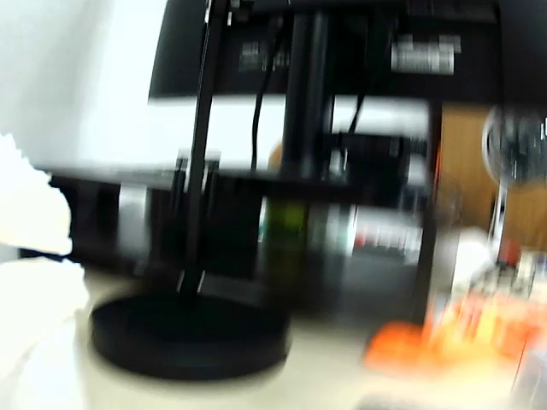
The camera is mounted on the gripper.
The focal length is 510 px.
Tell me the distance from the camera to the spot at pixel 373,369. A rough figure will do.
36 centimeters
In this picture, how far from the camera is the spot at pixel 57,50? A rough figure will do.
69 centimeters
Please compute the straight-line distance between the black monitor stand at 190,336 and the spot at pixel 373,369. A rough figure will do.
14 centimeters
